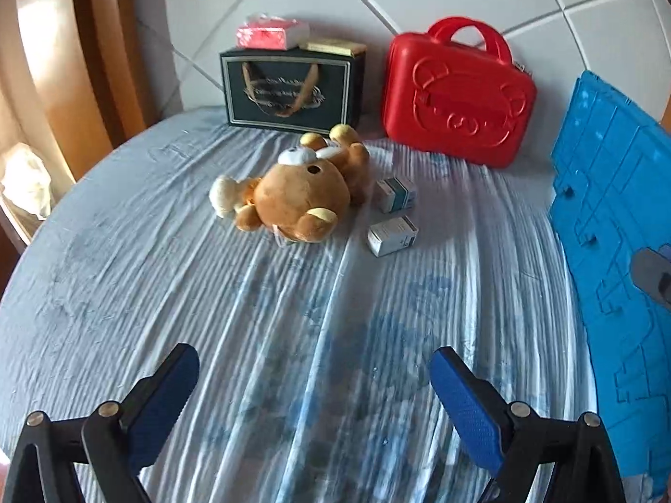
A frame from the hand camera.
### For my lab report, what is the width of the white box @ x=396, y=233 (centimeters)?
roughly 4 centimeters

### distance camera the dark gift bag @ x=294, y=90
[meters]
The dark gift bag @ x=294, y=90 sits about 0.47 meters away.

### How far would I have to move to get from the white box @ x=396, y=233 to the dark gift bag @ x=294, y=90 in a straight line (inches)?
Around 13 inches.

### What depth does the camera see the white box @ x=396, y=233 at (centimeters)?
Looks like 35 centimeters.

